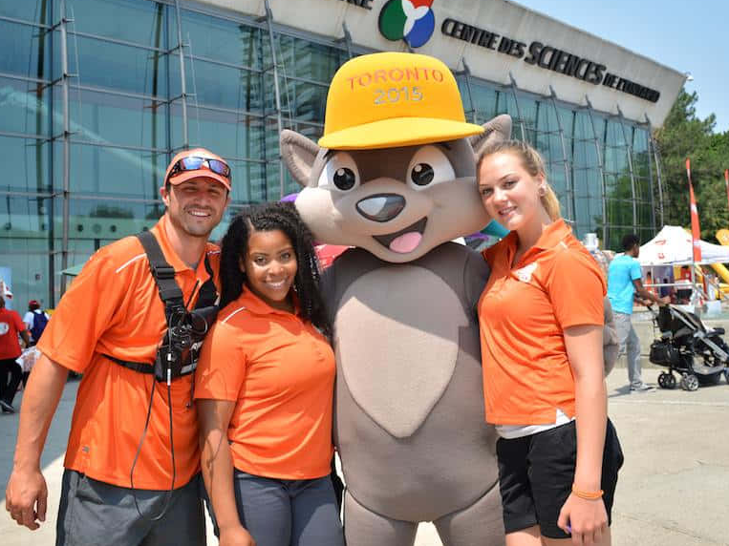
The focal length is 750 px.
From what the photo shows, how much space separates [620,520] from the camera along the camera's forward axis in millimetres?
4303

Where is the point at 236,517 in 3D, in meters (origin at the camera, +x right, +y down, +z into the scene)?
(-0.39, 0.76, 2.40)

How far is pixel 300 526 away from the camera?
8.13 feet

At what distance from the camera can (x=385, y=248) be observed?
281 centimetres

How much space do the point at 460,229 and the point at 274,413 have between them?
3.17 ft

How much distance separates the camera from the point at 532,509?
7.77 feet

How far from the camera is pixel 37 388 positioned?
2.50 metres

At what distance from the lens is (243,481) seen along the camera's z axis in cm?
245

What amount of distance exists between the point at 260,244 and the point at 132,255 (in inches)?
16.9

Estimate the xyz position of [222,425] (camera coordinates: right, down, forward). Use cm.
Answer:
(-45, 48, 245)

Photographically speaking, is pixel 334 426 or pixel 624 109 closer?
pixel 334 426

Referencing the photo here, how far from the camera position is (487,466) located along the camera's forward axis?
2.61 meters

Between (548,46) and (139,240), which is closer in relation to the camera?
(139,240)

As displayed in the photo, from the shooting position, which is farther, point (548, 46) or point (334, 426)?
point (548, 46)

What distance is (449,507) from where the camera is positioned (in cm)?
260

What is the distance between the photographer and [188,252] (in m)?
2.70

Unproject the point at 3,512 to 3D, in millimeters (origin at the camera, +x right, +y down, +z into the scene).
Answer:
(-2508, 1658, 5468)

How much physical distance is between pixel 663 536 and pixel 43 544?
3552 mm

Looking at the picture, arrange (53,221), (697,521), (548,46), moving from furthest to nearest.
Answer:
(548,46)
(53,221)
(697,521)

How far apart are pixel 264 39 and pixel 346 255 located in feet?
55.1

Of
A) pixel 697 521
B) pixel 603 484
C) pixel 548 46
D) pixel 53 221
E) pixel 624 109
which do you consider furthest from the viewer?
pixel 624 109

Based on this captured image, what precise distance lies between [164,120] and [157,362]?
15468 mm

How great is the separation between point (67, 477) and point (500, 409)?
1428mm
